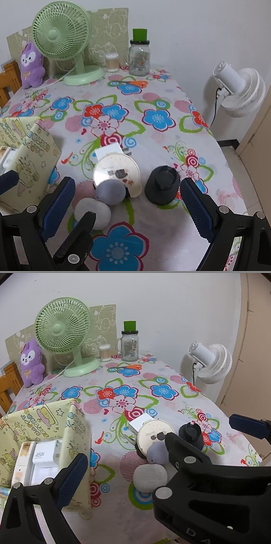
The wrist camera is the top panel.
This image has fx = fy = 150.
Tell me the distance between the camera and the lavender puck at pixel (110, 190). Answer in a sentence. The depth of the lavender puck at pixel (110, 190) is 19.5 cm.
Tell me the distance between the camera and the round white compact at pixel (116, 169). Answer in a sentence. The depth of the round white compact at pixel (116, 169) is 22.0 cm.
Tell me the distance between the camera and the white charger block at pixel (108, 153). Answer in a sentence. The depth of the white charger block at pixel (108, 153) is 23.0 cm.
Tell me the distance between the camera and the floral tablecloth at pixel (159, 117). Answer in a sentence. The depth of the floral tablecloth at pixel (159, 117) is 35.4 cm.
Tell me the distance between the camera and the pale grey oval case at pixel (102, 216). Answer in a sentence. The depth of the pale grey oval case at pixel (102, 216) is 17.6 cm.
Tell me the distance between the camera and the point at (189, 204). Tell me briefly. The depth of the point at (189, 204) is 9.2 cm.
